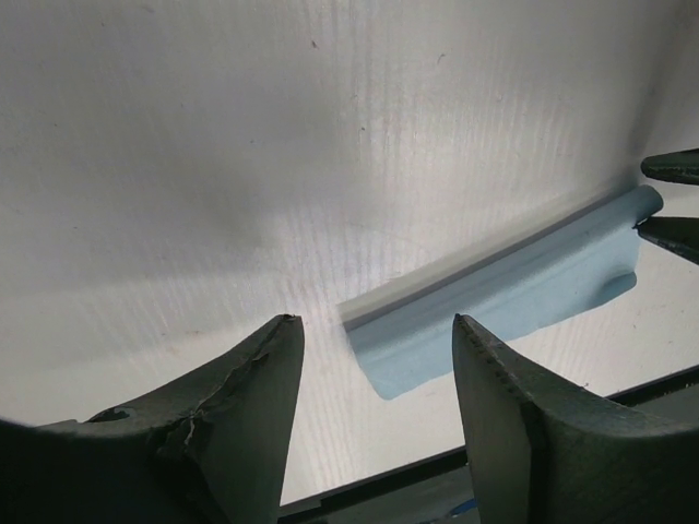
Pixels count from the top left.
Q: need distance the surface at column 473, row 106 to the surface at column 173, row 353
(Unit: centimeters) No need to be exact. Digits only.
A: 14
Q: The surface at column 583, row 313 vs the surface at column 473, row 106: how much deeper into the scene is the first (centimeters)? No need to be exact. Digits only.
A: 9
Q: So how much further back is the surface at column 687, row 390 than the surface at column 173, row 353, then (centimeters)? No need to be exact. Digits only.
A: 17
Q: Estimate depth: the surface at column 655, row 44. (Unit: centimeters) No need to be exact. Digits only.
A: 16
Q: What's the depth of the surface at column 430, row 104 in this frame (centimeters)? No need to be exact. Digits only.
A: 15
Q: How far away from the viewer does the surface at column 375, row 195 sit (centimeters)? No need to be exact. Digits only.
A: 16
